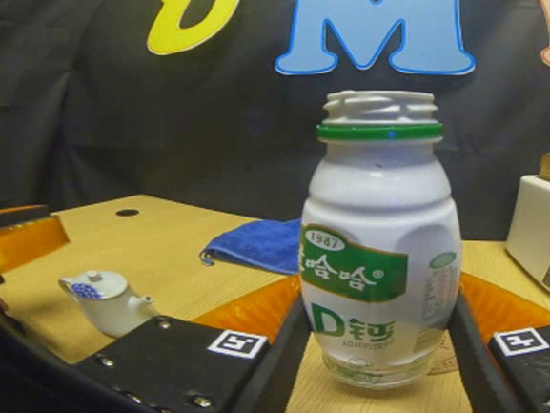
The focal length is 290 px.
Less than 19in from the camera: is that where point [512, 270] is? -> yes
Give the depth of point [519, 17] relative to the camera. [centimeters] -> 24.0cm.
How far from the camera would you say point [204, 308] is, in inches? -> It's about 11.3in away.
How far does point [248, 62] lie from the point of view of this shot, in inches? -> Depth: 19.5in.
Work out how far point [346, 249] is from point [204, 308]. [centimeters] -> Close to 25.4cm.
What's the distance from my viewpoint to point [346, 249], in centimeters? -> Looks like 8.6cm.
